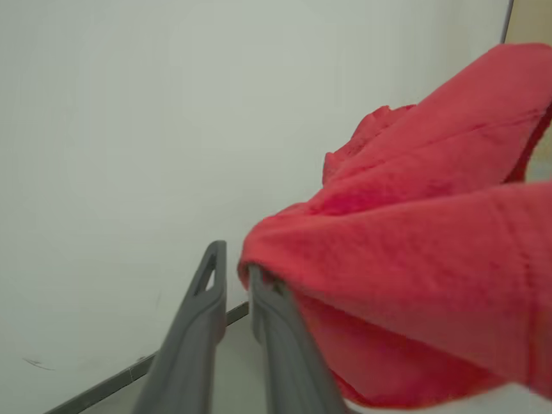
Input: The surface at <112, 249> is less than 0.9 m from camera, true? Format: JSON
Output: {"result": true}
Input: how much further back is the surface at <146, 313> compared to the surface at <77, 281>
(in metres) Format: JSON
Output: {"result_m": 0.133}
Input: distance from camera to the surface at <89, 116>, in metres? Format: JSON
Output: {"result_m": 0.540}
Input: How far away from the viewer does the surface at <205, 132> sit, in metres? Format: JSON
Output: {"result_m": 0.703}
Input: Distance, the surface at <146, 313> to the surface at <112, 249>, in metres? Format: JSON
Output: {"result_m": 0.202}
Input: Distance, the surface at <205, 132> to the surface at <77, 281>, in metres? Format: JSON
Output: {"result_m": 0.424}
